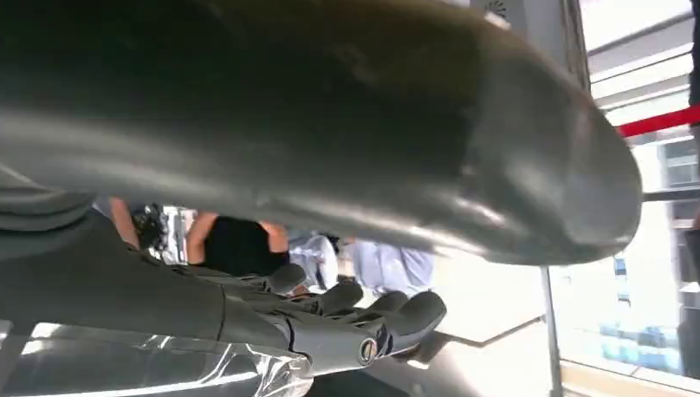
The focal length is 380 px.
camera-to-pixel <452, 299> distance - 3.16 meters
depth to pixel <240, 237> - 1.71 meters
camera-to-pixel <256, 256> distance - 1.71 meters
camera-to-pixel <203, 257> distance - 1.71 meters
